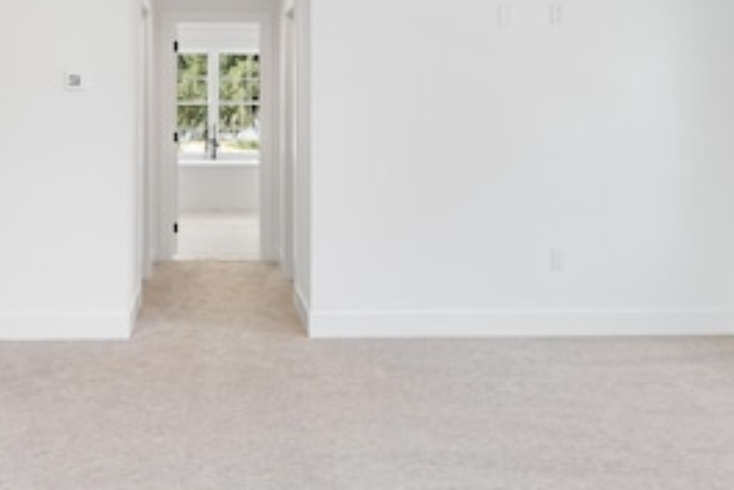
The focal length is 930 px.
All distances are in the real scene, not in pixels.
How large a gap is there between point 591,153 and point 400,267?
4.34 ft

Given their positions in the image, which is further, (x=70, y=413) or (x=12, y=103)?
(x=12, y=103)

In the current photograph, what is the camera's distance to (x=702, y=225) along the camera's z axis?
5934 mm

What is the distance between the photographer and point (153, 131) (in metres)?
7.58

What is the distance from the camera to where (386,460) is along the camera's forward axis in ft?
12.4

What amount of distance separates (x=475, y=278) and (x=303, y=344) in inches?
43.7

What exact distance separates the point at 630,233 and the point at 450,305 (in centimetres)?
116

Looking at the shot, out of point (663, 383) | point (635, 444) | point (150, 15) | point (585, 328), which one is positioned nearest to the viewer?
point (635, 444)

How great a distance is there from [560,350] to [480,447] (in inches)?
67.2

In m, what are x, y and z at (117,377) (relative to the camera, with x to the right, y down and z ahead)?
(-1.26, 0.66, 4.67)

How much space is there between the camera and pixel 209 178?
11299 mm

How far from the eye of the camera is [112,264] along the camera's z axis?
17.6 feet

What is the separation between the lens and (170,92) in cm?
804

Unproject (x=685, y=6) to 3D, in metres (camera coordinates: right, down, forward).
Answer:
(1.87, -1.43, 5.71)

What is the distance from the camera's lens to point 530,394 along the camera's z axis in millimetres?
4704

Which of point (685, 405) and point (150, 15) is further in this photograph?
point (150, 15)

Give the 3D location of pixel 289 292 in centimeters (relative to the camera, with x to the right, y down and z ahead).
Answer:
(-58, 33, 687)

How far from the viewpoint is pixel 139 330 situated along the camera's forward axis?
561 centimetres

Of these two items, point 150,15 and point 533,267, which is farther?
point 150,15

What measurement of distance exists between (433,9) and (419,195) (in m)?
1.10

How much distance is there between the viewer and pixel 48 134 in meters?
5.21

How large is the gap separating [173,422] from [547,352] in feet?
7.51

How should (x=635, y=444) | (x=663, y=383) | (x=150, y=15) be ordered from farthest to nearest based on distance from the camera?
(x=150, y=15)
(x=663, y=383)
(x=635, y=444)
